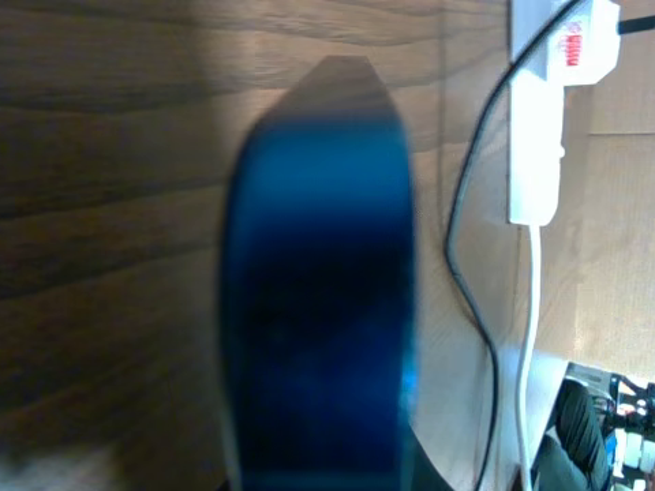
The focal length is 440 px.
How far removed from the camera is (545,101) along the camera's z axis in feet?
0.955

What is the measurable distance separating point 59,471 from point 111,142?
0.059 m

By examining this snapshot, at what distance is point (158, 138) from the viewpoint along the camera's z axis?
0.317 feet

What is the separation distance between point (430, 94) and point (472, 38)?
0.206ft

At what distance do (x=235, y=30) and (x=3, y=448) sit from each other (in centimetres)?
9.6

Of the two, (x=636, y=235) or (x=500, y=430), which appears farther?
(x=636, y=235)

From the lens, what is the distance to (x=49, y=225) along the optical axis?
0.268ft

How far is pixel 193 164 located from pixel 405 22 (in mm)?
119

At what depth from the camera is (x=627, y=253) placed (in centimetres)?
66.7

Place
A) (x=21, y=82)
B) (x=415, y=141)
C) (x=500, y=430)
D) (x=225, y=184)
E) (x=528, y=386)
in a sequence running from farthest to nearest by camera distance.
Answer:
(x=528, y=386), (x=500, y=430), (x=415, y=141), (x=225, y=184), (x=21, y=82)

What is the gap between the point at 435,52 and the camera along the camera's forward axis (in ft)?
0.663

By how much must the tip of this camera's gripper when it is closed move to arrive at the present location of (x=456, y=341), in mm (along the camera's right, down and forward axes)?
(79, 27, 182)

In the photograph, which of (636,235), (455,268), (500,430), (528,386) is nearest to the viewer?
(455,268)

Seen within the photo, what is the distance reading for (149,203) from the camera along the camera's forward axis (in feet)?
0.318

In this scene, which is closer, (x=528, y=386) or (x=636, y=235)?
(x=528, y=386)

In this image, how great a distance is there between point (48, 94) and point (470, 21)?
0.218 meters

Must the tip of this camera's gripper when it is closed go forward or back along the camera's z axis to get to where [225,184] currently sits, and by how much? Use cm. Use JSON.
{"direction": "forward", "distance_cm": 1.8}

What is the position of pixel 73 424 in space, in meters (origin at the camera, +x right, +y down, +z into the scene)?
(-0.044, 0.031, 0.077)

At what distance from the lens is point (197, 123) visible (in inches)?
4.10

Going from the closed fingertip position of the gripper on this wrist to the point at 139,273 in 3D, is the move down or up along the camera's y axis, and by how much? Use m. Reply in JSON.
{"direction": "up", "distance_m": 0.028}

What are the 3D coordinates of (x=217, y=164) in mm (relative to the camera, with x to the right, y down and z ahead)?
(-27, -20, 110)

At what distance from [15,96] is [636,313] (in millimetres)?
837

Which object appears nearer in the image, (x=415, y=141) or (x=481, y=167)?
(x=415, y=141)

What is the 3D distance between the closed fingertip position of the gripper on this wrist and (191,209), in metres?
0.056

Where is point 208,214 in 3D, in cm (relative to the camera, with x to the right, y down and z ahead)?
(-2.9, -0.8, 11.0)

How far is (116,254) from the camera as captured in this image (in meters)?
0.092

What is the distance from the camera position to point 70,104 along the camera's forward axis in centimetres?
8.2
